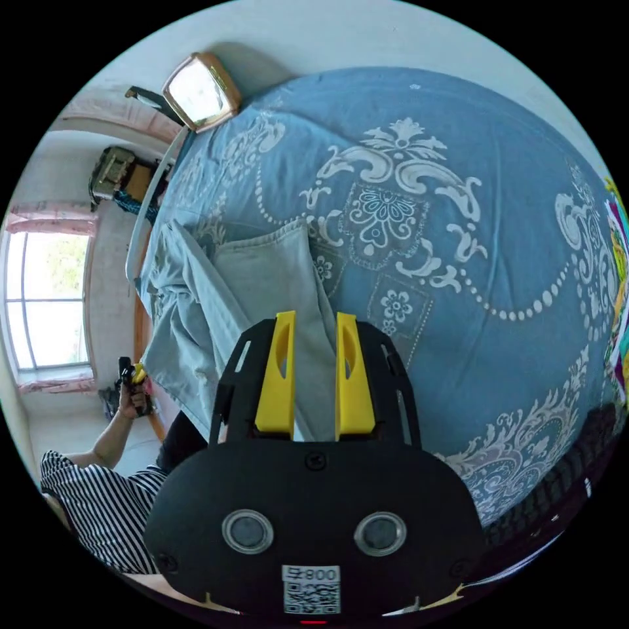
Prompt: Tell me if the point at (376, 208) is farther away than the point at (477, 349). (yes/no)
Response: yes

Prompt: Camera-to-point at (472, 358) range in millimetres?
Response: 177 mm

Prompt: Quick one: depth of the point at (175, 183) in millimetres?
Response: 585 mm

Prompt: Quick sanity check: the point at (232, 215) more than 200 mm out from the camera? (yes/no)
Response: yes

